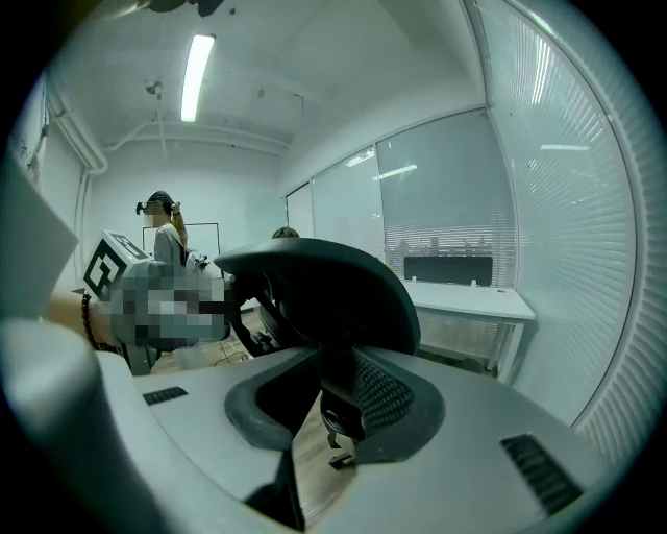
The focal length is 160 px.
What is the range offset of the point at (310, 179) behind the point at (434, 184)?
118 centimeters

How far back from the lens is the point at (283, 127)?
234 centimeters

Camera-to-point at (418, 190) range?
134 centimeters

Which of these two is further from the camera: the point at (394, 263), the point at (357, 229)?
the point at (357, 229)

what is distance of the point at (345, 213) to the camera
203 centimeters

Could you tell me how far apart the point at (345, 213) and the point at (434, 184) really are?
112 centimeters

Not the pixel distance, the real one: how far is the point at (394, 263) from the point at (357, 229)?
62 centimeters

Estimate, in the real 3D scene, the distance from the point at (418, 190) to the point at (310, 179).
178 centimeters

